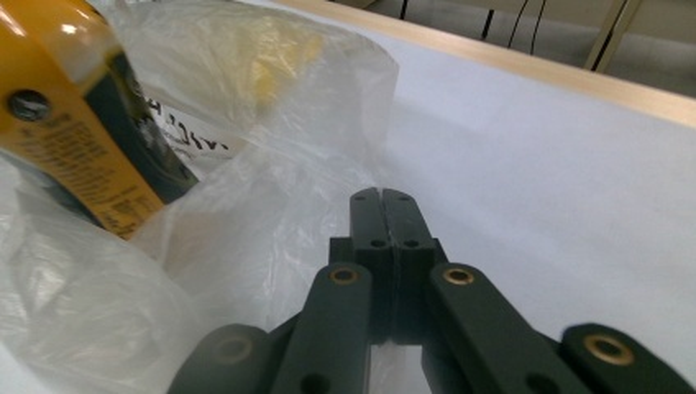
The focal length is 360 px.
The bottle near [74, 123] and point [71, 245] are 2 inches apart.
Seen from the camera, point [425, 311] lies at a depth of 3 inches.
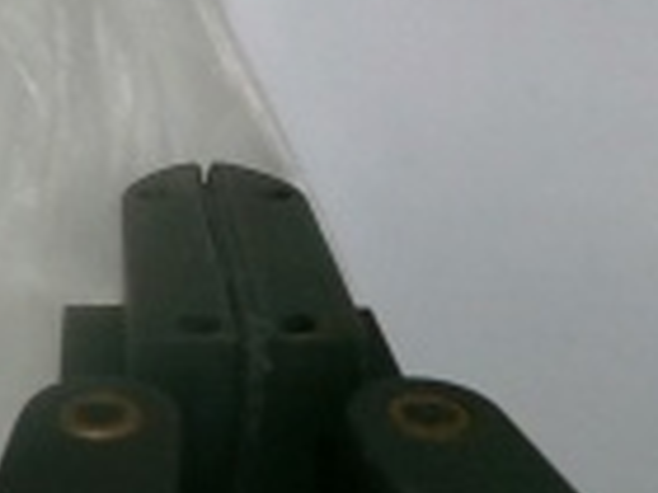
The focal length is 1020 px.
Point [25, 53] and point [448, 349] are 2 inches apart.
Seen from the camera, point [519, 199] lies at a depth of 5 inches.
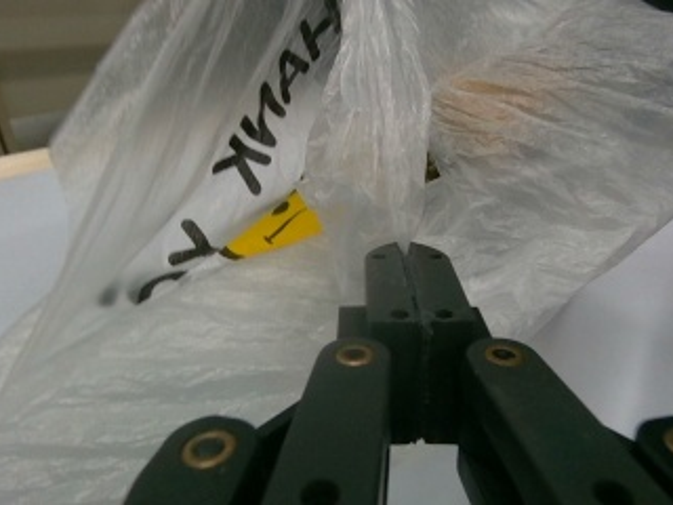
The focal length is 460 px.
Point [470, 377] and point [404, 236] are 3 inches apart.
Seen from the camera, point [5, 72] lies at a depth of 49 inches.
